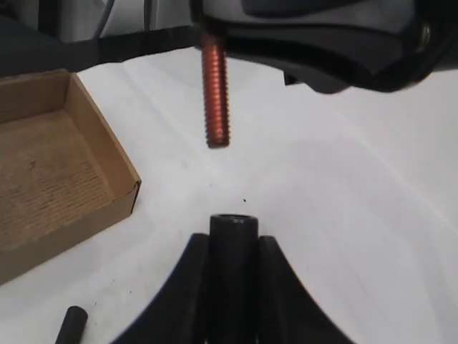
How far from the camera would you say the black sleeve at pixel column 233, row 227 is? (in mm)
Estimated at 113 mm.

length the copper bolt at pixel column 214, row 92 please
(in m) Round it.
Somewhere around 0.04 m.

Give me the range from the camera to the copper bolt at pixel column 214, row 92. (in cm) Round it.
Roughly 11 cm from the viewpoint.

